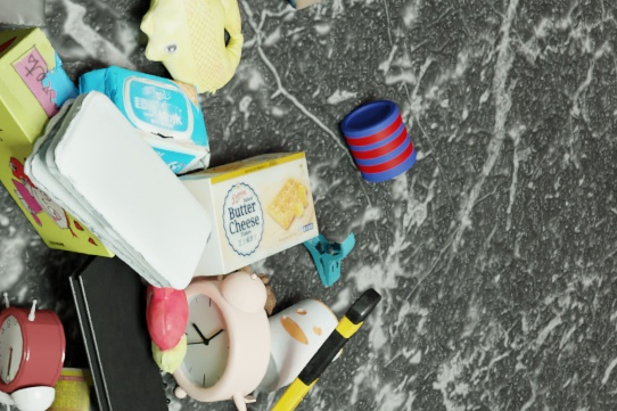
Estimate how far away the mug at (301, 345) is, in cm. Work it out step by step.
Opposite edges: (325, 304), (257, 391)
Physical size ≈ 13.2 cm
Size in pixels = √((325 − 257)² + (391 − 304)²) = 110 px
Focal length ≈ 1040 px
Depth = focal length × physical size / size in pixels = 1040 × 13.2 / 110 = 124.8 cm
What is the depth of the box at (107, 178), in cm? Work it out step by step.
Opposite edges: (49, 121), (201, 257)
Physical size ≈ 18.8 cm
Size in pixels = √((201 − 49)² + (257 − 121)²) = 204 px
Depth = focal length × physical size / size in pixels = 1040 × 18.8 / 204 = 95.8 cm
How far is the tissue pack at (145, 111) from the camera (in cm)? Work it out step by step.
Opposite edges: (90, 70), (205, 167)
Physical size ≈ 15.6 cm
Size in pixels = √((205 − 90)² + (167 − 70)²) = 150 px
Depth = focal length × physical size / size in pixels = 1040 × 15.6 / 150 = 108.2 cm
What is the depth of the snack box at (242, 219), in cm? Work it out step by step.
Opposite edges: (180, 181), (305, 156)
Physical size ≈ 14.2 cm
Size in pixels = √((305 − 180)² + (181 − 156)²) = 127 px
Depth = focal length × physical size / size in pixels = 1040 × 14.2 / 127 = 116.3 cm
